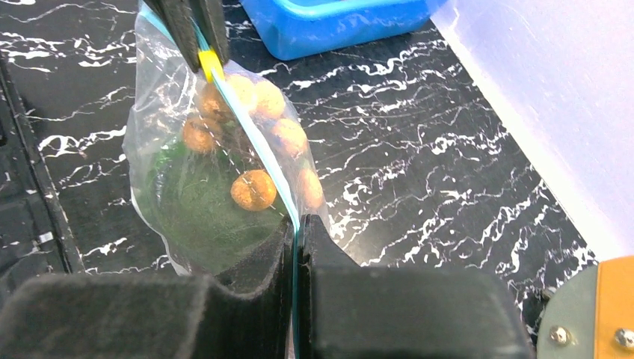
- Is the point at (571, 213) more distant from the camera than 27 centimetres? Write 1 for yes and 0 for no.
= 1
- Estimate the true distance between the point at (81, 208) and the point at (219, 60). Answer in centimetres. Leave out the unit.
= 30.3
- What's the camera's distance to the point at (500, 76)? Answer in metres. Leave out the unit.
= 0.627
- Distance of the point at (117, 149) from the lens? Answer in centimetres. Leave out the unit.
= 38.2
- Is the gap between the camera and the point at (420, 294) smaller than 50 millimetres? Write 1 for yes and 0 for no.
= 1
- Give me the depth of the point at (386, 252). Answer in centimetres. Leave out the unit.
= 44.6
